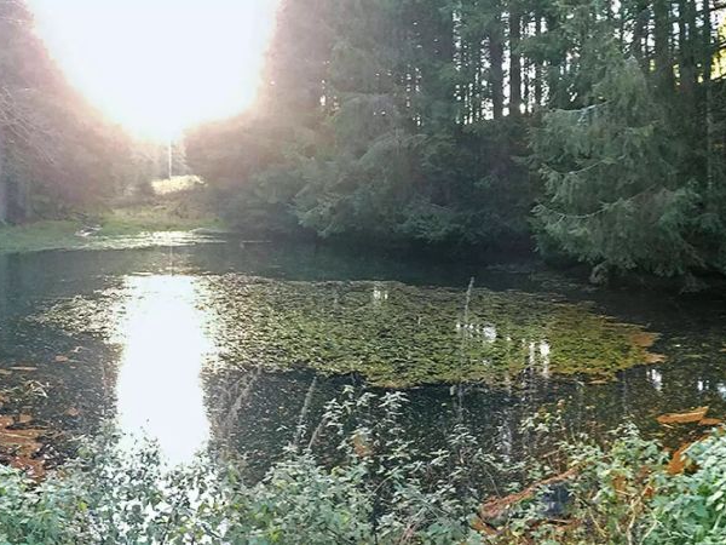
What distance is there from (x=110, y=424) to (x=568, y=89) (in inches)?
515

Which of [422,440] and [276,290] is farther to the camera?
[276,290]

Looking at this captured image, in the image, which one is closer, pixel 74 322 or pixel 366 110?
pixel 74 322

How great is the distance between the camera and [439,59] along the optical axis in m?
21.1

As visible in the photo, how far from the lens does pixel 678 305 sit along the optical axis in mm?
12059

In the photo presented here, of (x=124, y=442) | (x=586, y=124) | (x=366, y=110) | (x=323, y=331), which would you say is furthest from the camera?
(x=366, y=110)

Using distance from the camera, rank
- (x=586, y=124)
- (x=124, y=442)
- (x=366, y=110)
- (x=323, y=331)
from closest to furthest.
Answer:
(x=124, y=442)
(x=323, y=331)
(x=586, y=124)
(x=366, y=110)

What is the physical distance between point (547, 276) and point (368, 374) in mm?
8677

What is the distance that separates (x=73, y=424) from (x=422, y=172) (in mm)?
15279

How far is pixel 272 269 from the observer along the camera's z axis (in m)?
17.5

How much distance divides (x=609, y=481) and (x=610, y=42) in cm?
980

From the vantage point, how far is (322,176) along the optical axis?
21.6 meters

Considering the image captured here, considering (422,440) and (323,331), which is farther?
(323,331)

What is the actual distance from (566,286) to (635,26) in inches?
191

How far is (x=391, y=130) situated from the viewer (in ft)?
65.0

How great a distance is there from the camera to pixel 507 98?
20.3 meters

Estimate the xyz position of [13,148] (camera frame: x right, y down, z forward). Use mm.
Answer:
(-11270, -4006, 24502)

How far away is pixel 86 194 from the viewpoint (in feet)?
94.5

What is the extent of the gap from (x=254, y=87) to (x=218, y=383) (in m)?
18.4

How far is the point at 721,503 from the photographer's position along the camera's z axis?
330cm

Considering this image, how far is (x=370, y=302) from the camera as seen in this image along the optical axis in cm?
1262

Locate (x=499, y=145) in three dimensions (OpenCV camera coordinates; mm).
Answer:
(3517, -3265, 19362)

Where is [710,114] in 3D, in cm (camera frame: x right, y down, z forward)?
(577, -262, 1238)
